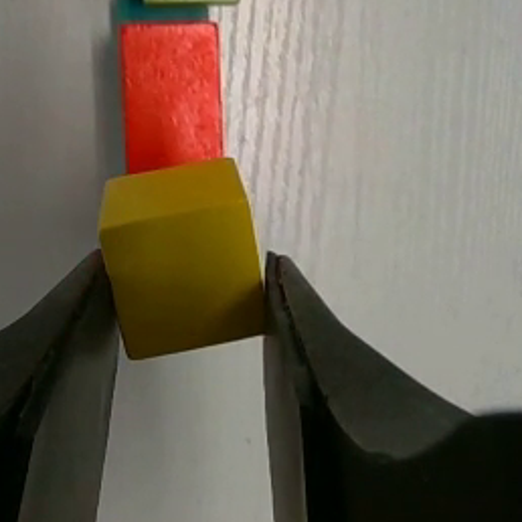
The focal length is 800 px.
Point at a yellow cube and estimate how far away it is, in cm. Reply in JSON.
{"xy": [179, 245], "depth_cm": 12.9}
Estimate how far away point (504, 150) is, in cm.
25.1
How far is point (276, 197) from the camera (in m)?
0.243
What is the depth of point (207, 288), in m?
0.132
